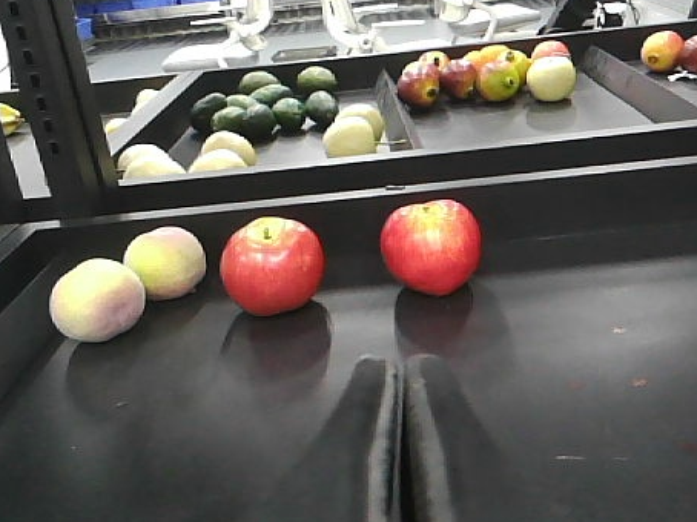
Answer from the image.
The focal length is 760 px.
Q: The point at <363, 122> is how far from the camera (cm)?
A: Approx. 106.7 cm
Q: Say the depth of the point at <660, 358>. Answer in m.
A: Approx. 0.596 m
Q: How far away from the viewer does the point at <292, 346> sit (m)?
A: Approx. 0.697 m
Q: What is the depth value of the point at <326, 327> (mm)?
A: Approx. 721 mm
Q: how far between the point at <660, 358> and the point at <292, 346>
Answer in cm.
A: Approx. 31.6 cm
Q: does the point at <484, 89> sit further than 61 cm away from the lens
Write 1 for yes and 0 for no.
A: 1
